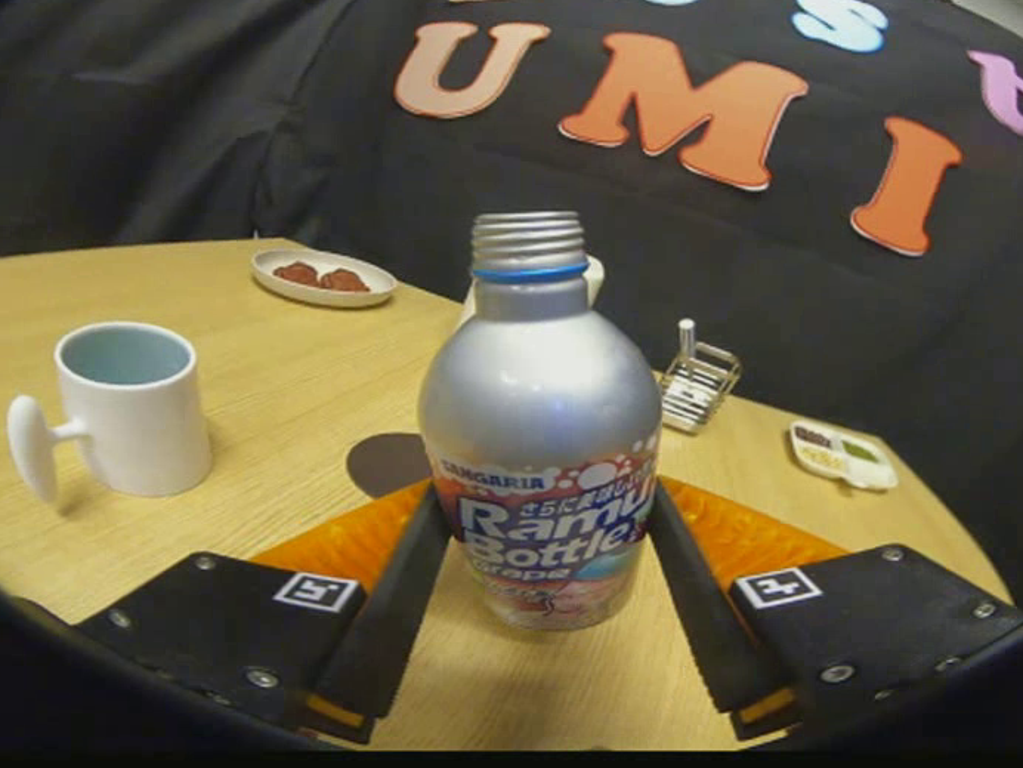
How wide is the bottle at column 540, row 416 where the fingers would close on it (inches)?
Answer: Just about 2.3 in.
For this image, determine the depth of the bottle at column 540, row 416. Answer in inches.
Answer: I'd estimate 4.0 in.
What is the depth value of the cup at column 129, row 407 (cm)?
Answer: The depth is 14.1 cm.
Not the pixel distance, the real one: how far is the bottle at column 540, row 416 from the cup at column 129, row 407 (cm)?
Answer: My estimate is 17.1 cm.
